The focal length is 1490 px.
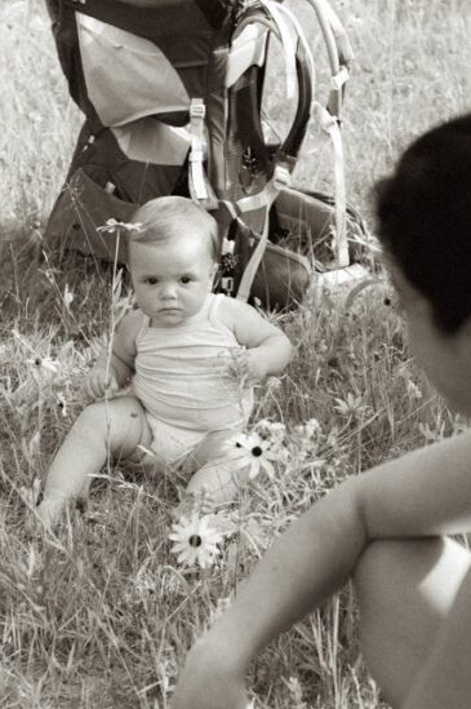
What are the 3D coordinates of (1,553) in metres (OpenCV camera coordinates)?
(-0.42, 0.35, 2.67)

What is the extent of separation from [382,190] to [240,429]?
1.63 meters

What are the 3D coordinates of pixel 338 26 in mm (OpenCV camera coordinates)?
(236, -747, 3442)

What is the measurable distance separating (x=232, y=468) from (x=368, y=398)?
38 cm

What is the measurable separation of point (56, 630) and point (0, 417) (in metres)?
0.78

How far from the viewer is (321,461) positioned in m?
2.45

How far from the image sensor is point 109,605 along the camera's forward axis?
2510 millimetres

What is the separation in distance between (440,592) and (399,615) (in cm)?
6

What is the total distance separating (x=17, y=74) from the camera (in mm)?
4620

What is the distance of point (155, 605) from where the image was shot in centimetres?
246

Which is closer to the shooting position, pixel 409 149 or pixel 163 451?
pixel 409 149

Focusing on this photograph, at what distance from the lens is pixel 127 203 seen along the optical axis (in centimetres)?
355

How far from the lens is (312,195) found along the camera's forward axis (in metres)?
3.79

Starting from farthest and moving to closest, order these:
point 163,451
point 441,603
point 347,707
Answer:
point 163,451 > point 347,707 > point 441,603

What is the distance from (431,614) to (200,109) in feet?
6.49

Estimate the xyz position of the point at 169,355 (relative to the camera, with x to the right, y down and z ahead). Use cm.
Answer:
(-14, 0, 310)

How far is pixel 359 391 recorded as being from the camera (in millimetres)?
2976

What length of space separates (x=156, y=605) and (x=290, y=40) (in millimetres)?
1401

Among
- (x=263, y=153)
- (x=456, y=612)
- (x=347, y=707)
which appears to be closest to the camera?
(x=456, y=612)

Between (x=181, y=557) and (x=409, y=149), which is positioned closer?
(x=409, y=149)

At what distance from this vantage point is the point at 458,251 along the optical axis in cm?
131

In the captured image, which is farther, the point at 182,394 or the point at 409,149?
the point at 182,394

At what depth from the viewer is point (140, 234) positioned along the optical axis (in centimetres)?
308
